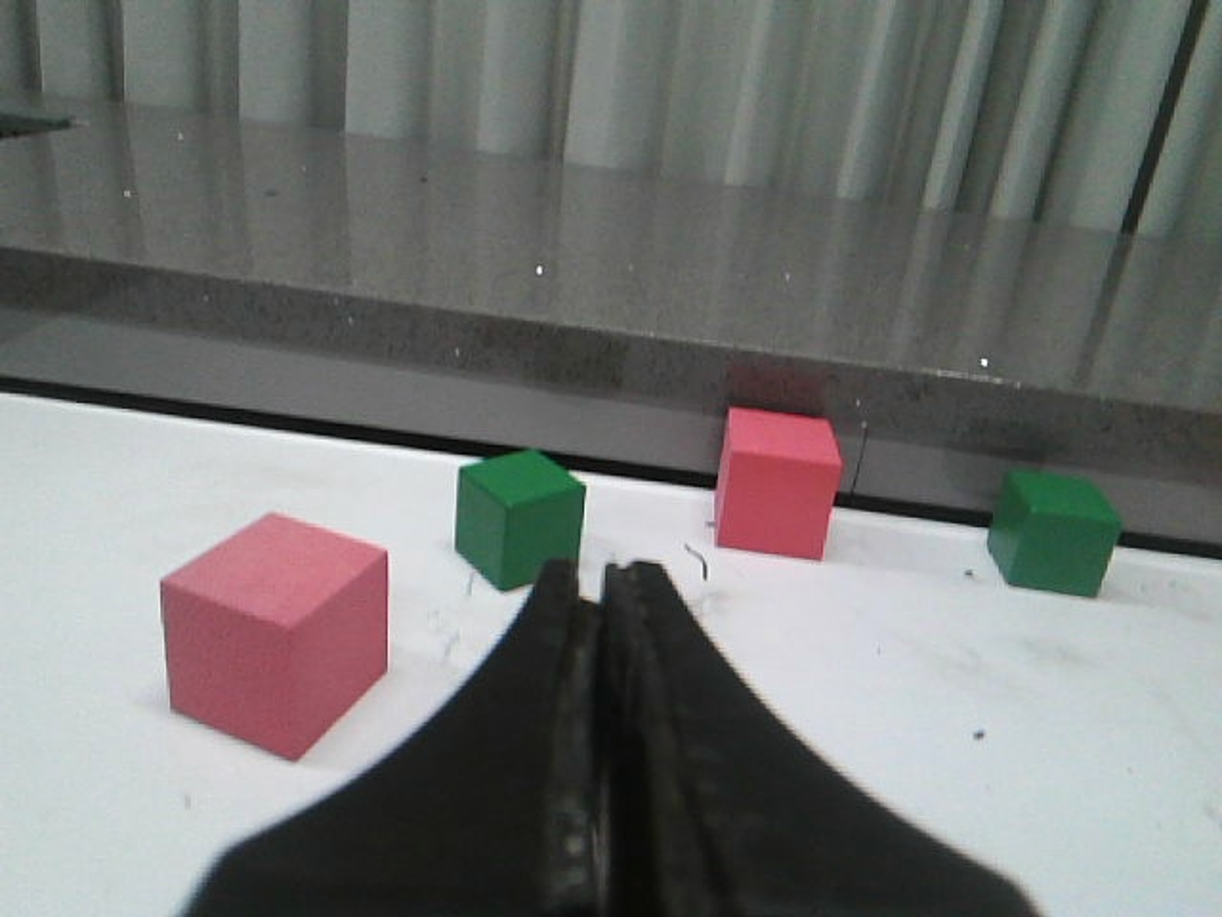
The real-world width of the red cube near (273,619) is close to 9.2 centimetres.
